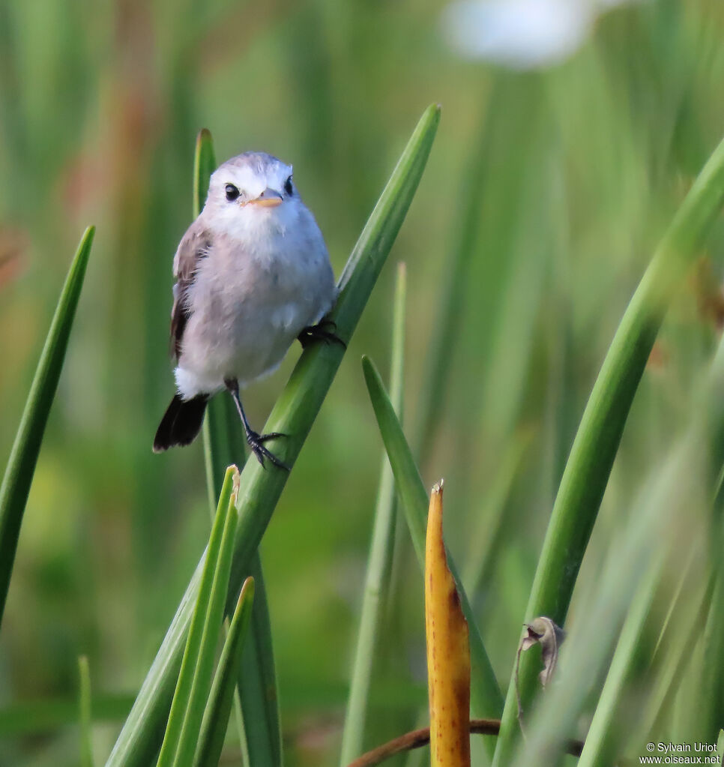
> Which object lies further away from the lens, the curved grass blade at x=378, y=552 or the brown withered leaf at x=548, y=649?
curved grass blade
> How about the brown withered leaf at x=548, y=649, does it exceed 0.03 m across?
No.
